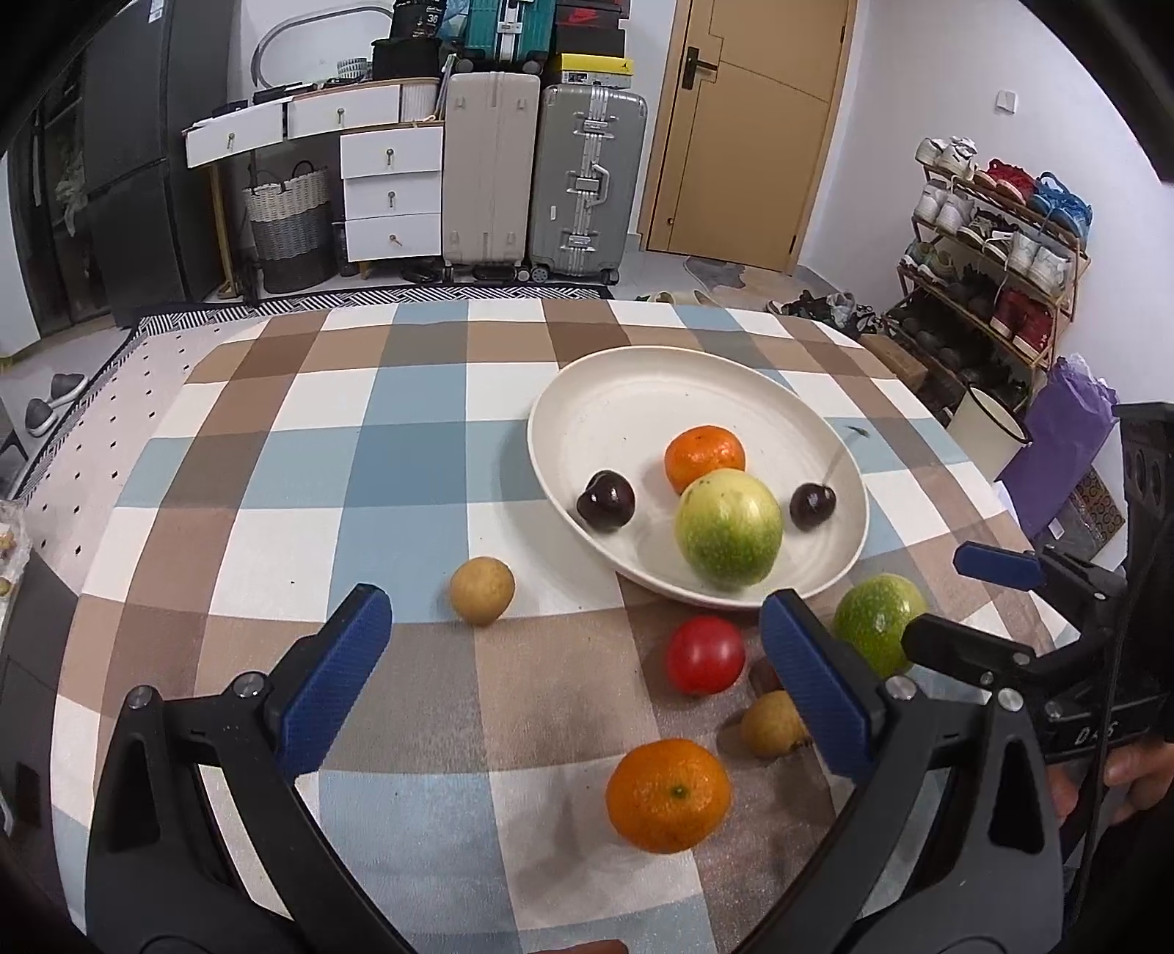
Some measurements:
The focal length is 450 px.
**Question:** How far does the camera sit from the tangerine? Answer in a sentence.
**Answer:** The camera sees the tangerine at a depth of 24.4 cm.

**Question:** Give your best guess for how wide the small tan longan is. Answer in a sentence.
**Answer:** To grasp the small tan longan, the gripper must open about 2.8 cm.

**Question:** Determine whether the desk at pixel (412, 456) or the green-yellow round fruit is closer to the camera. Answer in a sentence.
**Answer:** Looking at the desk and the green-yellow round fruit, the camera sits closer to the green-yellow round fruit.

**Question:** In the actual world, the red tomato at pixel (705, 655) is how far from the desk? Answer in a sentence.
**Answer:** As the crow flies, the red tomato to the desk is 20.6 cm.

